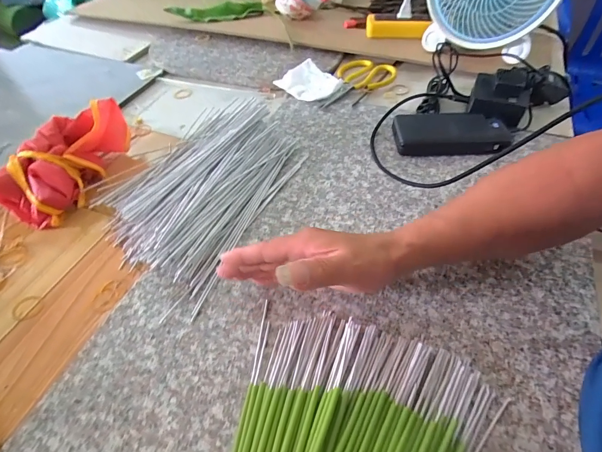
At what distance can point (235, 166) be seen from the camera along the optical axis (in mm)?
447

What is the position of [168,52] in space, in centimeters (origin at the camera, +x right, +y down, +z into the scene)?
(-30.0, -39.4, 75.8)

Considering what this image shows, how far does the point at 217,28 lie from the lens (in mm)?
787

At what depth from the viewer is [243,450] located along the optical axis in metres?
0.257

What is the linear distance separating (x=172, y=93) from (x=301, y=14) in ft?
1.153

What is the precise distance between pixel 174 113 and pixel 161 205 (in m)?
0.292

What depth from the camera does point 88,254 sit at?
1.372 feet

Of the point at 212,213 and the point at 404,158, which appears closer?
the point at 212,213

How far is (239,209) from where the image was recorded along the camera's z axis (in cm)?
42.1

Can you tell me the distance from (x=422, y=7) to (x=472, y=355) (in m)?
0.760

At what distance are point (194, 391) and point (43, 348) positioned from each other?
179 mm

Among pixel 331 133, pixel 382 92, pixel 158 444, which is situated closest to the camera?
pixel 158 444

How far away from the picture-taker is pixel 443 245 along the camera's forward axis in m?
0.302

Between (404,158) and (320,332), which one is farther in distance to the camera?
(404,158)

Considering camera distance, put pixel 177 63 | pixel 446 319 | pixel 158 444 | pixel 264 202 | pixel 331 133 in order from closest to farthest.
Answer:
pixel 158 444 → pixel 446 319 → pixel 264 202 → pixel 331 133 → pixel 177 63

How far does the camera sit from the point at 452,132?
1.556 ft

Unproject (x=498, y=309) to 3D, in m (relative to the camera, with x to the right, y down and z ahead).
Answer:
(0.197, 0.083, 0.333)

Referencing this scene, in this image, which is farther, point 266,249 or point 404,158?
point 404,158

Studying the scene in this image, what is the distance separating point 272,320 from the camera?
0.339 m

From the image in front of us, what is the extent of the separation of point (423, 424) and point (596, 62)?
1.430 meters

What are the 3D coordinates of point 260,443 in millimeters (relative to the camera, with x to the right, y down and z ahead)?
(-31, 167, 257)

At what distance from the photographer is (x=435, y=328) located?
32.5 centimetres

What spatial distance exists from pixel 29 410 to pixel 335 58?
0.704 meters
